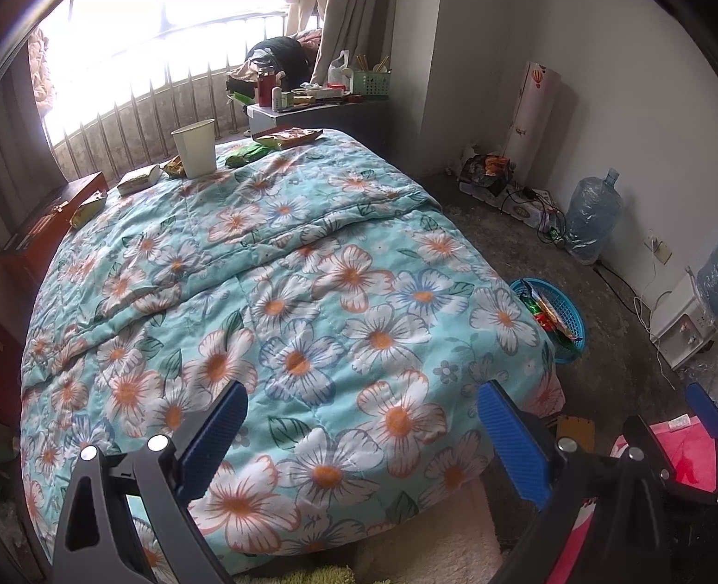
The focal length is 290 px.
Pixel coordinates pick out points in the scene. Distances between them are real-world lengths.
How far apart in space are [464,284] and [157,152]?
240.2 cm

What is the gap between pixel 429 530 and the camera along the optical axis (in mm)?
175

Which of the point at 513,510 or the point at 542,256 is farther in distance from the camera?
the point at 542,256

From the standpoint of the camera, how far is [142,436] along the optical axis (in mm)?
147

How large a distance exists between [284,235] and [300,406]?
174 mm

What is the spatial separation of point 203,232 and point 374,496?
11.87 inches

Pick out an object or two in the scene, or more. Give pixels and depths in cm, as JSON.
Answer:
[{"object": "quilt", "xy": [313, 291], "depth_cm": 24.4}]

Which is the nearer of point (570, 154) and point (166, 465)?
point (166, 465)

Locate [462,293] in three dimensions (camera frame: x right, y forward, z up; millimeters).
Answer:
(96, 250, -1)

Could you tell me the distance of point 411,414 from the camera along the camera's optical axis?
0.578ft

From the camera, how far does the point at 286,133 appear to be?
452mm

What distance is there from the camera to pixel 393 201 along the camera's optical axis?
1.093 ft

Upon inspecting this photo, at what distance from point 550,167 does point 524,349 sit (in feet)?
5.045

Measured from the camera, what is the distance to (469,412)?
0.607ft

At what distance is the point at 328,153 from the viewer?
0.410 metres

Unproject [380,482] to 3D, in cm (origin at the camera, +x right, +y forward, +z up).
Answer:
(1.4, 15.4, -12.2)

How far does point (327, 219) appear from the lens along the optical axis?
0.295 meters

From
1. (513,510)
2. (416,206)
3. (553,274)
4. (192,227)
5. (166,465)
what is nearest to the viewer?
(166,465)
